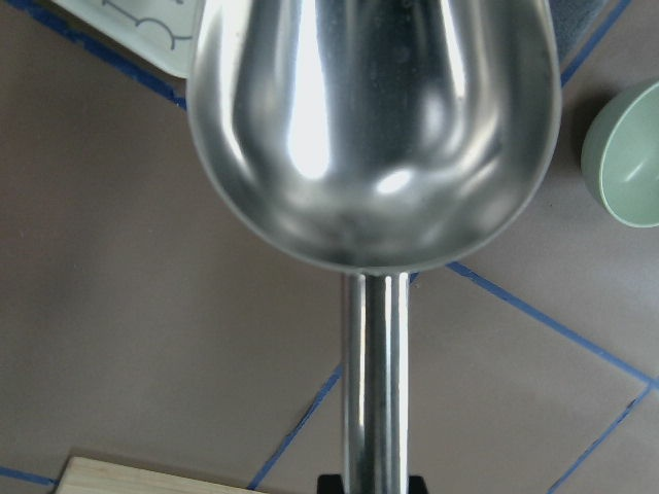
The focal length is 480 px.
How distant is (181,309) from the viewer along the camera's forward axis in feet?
1.399

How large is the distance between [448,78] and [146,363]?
1.313 ft

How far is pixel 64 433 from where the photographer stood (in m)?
0.453

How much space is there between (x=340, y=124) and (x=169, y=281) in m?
0.319

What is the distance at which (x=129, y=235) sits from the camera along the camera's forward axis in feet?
1.275

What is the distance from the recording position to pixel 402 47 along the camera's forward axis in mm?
134

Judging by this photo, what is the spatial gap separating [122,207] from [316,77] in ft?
0.961

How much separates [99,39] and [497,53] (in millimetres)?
296

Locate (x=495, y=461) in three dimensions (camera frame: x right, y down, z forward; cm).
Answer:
(21.2, 27.9, 61.3)

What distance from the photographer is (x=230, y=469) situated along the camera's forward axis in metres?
0.517

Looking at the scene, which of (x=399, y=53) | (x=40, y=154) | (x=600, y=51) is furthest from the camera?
(x=600, y=51)

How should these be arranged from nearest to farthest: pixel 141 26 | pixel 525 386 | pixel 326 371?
pixel 141 26 → pixel 326 371 → pixel 525 386

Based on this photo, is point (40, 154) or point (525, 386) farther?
point (525, 386)

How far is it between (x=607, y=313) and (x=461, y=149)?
50.6cm

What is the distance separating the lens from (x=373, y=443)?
112 mm

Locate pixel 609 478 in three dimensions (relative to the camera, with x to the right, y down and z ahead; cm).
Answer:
(40.2, 33.6, 68.4)

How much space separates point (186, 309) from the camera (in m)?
0.428

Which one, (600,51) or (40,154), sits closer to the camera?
(40,154)

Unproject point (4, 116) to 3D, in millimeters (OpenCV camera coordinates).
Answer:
(-230, -91, 335)

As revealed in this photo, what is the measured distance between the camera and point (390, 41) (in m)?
0.134

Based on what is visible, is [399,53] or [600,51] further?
[600,51]

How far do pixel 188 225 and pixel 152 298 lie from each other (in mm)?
76

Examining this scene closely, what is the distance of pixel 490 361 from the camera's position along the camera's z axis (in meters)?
0.538
